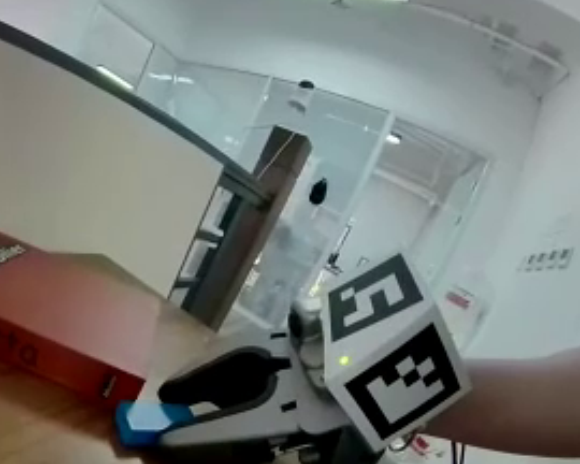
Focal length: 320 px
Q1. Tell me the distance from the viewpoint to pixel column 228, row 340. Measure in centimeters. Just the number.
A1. 25.3

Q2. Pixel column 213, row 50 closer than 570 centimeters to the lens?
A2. Yes

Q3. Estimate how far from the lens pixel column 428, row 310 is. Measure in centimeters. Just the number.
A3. 15.5

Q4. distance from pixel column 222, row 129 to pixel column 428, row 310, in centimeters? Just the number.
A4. 371.7

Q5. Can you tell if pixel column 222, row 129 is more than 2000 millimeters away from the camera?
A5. Yes

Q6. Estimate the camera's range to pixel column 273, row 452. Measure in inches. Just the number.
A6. 7.0

